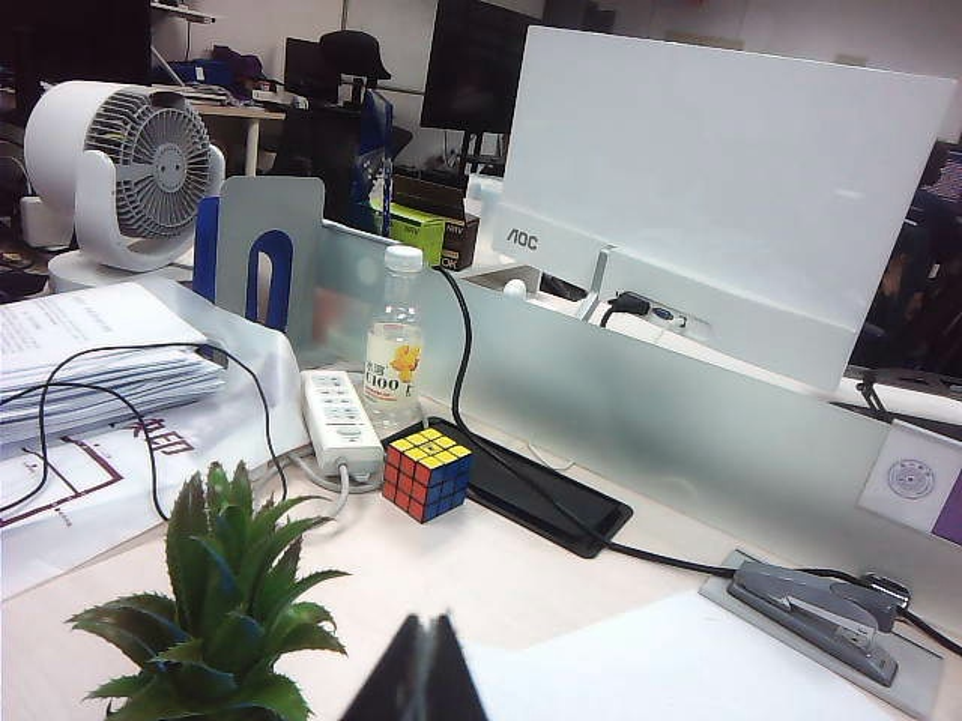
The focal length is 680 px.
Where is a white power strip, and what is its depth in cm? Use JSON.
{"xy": [346, 439], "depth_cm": 65.0}
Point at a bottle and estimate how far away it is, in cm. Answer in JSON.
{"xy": [393, 361], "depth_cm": 74.1}
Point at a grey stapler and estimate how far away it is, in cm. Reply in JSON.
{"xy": [836, 615], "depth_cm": 54.3}
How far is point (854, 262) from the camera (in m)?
0.69
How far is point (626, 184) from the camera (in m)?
0.84
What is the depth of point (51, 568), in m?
0.49
